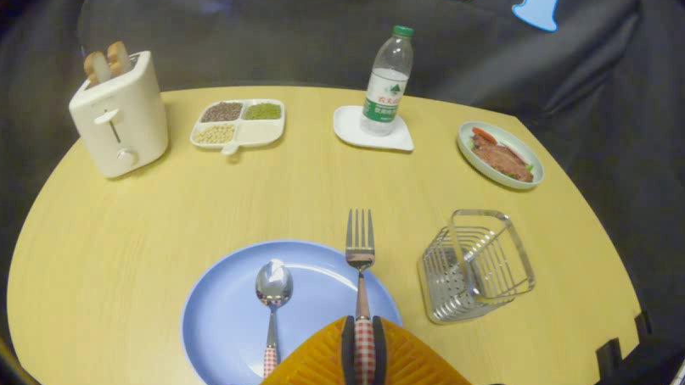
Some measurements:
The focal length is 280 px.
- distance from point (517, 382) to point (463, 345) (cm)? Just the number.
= 9.0
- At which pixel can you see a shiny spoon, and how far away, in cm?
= (272, 293), 24.2 centimetres
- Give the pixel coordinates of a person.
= No person in view
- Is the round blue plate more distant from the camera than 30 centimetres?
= Nope
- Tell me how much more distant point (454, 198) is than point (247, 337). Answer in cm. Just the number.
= 18.4
